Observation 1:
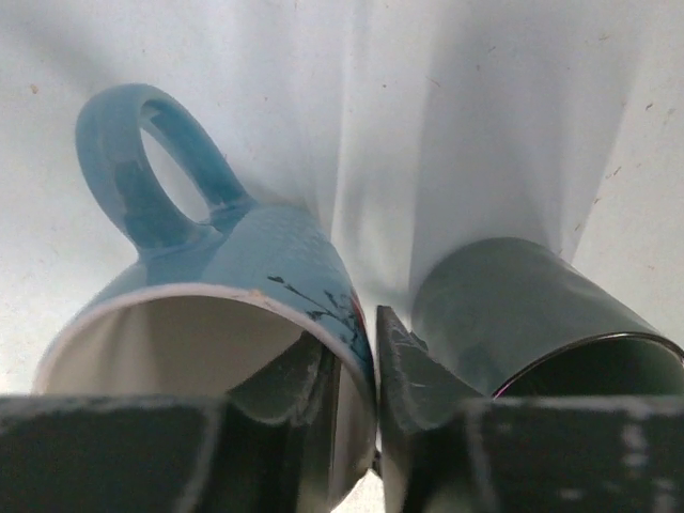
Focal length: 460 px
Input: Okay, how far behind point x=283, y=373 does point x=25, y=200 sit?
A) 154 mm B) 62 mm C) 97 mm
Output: C)
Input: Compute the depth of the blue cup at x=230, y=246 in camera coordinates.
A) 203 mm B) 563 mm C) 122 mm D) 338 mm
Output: C)
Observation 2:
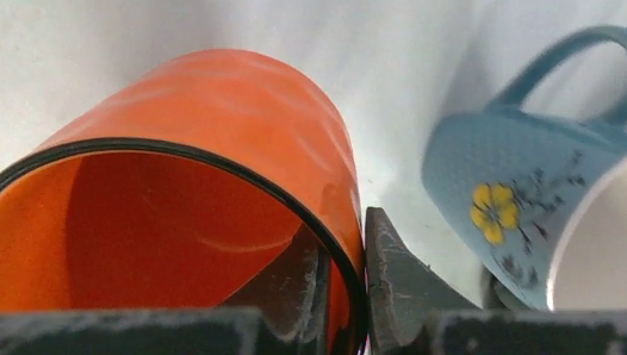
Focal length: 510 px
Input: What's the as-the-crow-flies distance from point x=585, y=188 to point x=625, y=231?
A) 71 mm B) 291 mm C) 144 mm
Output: A)
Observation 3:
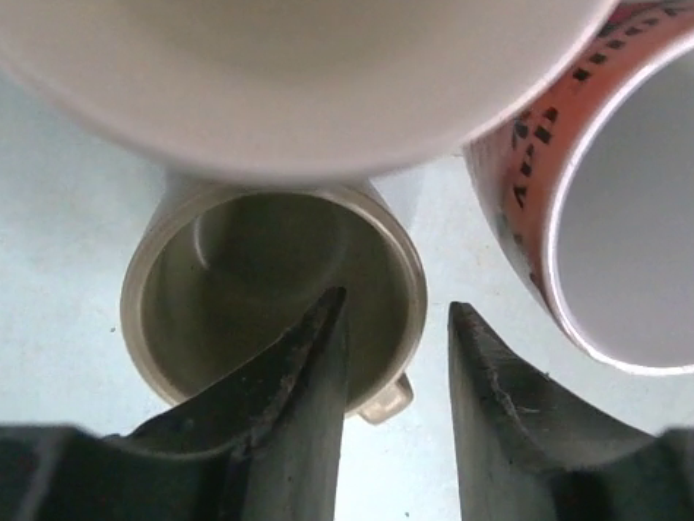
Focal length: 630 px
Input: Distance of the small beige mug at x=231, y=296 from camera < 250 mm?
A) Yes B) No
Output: A)
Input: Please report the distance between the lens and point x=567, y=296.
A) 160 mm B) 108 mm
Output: B)
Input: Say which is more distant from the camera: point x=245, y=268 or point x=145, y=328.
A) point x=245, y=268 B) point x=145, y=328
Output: A)
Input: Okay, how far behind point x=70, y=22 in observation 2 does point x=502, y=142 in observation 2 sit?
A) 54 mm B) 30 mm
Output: B)
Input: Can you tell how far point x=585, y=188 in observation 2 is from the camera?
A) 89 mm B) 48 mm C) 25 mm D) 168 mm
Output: D)
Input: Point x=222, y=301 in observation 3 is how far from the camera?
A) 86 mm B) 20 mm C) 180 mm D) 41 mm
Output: C)
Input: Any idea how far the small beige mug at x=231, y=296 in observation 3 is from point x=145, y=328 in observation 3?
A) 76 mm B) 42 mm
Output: B)
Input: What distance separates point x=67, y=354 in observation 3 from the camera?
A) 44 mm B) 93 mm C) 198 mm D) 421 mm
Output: C)
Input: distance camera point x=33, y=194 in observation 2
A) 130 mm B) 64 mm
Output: A)
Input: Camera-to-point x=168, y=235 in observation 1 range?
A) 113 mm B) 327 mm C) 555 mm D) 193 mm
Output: A)
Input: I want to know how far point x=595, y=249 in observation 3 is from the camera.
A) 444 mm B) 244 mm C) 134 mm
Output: C)
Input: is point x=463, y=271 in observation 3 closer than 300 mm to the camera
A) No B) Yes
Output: B)
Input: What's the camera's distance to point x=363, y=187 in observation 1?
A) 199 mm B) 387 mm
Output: A)
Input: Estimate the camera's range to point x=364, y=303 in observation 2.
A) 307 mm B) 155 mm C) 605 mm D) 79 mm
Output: D)
